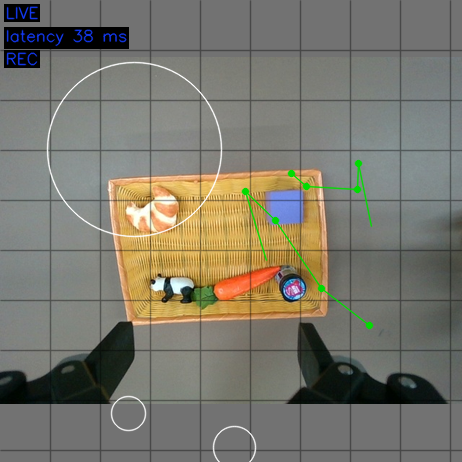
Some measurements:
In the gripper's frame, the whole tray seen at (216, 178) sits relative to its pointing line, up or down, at 5.2 inches up.
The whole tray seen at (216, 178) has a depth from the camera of 20.3 inches.
